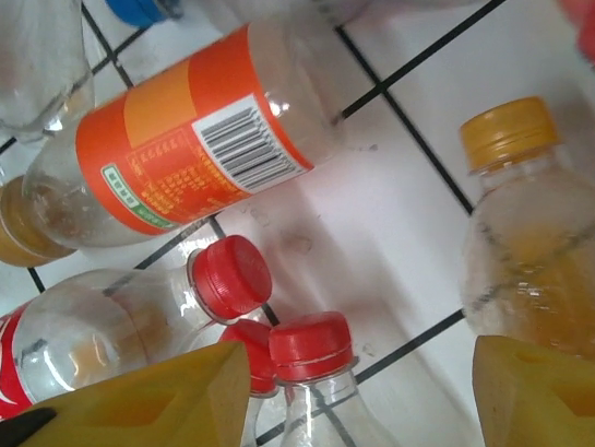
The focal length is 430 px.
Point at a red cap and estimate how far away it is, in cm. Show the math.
Location: (309, 346)
Edge pixels: (271, 358), (350, 336)
Apparent span = √((350 − 271)² + (358 − 336)²) = 82 px
Physical span ≈ 2.9 cm
Distance from the camera = focal length × physical span / apparent span = 430 × 2.9 / 82 = 15.2 cm
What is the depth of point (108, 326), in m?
0.155
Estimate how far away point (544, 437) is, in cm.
6.0
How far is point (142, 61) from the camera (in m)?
0.216
